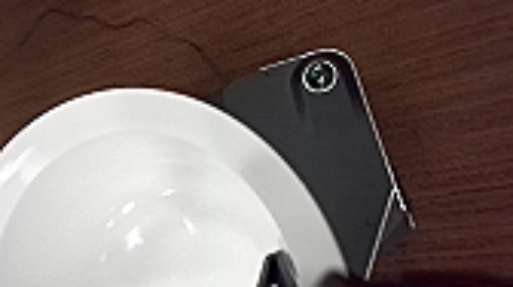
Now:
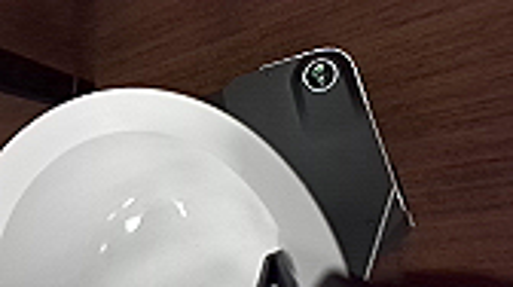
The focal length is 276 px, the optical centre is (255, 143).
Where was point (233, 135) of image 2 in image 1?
moved
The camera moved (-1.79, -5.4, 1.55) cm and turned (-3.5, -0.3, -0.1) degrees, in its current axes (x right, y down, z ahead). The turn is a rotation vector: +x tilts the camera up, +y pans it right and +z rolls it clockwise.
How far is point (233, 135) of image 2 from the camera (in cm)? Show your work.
Same point in image 1: it moved, so can't triangulate
Estimated depth ~ 13.8 cm
